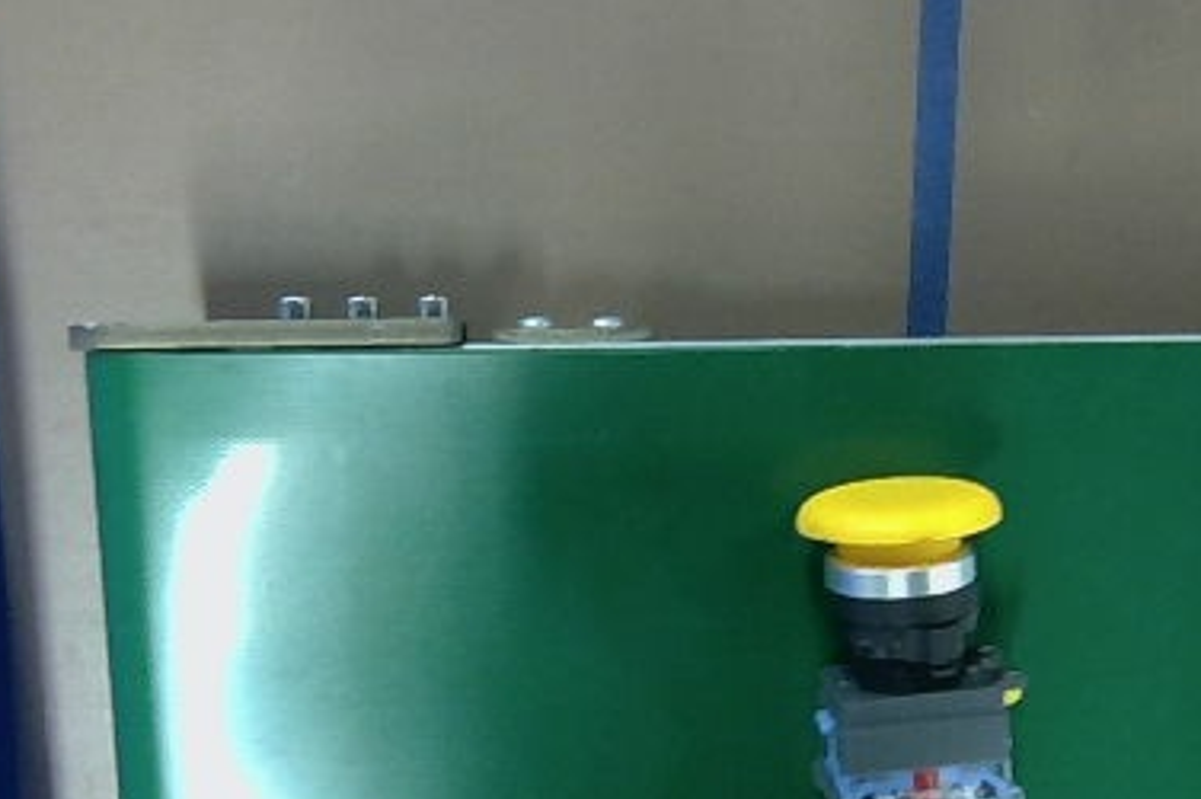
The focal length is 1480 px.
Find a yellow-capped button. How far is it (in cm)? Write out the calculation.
Pixel: (899, 519)
Edges: (796, 522), (998, 522)
Span in pixels = 998 − 796 = 202 px
True span ≈ 4.1 cm
Depth = focal length × true span / span in pixels = 1480 × 4.1 / 202 = 30.0 cm
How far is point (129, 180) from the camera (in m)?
0.365
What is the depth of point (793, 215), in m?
0.368
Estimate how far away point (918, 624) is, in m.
0.305
